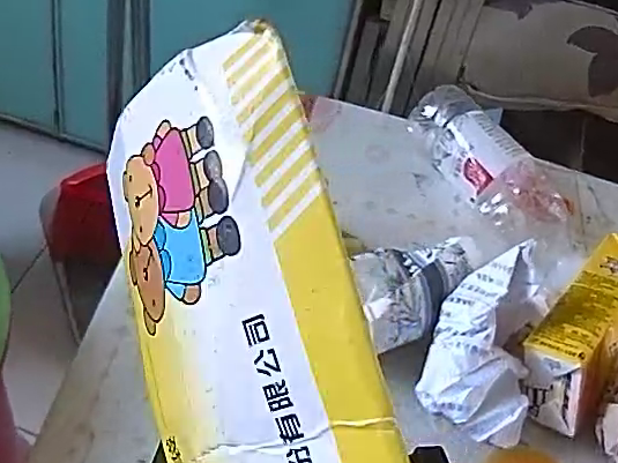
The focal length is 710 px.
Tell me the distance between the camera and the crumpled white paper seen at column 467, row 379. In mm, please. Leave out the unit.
350
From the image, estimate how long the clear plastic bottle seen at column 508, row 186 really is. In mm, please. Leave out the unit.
147
